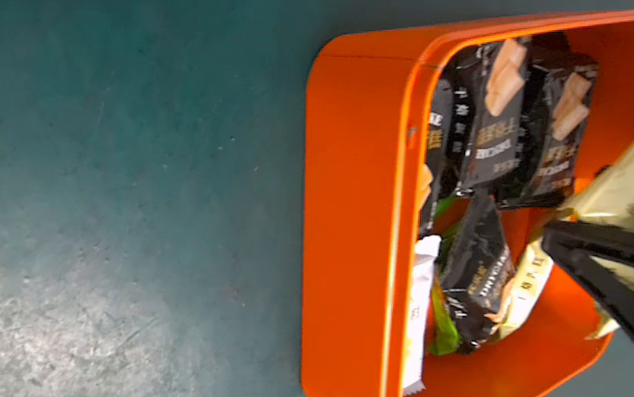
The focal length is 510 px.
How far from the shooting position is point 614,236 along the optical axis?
0.834ft

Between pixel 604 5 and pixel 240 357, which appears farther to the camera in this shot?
pixel 604 5

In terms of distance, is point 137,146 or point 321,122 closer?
point 137,146

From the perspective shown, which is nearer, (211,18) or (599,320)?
(211,18)

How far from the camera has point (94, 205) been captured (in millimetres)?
174

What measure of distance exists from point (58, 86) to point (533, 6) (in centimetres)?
26.2

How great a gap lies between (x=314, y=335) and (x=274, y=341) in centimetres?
2.0

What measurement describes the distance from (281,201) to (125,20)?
0.102 metres

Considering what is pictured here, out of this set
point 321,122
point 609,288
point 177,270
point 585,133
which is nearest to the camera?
point 177,270

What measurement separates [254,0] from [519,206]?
191 mm

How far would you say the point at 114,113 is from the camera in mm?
172

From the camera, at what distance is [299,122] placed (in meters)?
0.230

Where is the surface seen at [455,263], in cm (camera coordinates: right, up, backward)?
(6.1, -3.0, -26.9)

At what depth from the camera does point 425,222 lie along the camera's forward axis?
0.804 feet

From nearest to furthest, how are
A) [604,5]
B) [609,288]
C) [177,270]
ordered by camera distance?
[177,270], [609,288], [604,5]

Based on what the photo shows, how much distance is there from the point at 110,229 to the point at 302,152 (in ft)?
0.308

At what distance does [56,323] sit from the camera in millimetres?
173

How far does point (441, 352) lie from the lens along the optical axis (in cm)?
32.5

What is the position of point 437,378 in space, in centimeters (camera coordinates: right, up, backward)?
(6.3, -9.5, -31.0)

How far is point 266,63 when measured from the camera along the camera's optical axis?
212mm

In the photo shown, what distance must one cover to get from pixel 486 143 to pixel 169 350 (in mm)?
169

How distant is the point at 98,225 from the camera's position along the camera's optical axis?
177mm

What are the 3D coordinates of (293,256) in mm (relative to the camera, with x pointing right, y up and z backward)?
(-13, -26, -247)
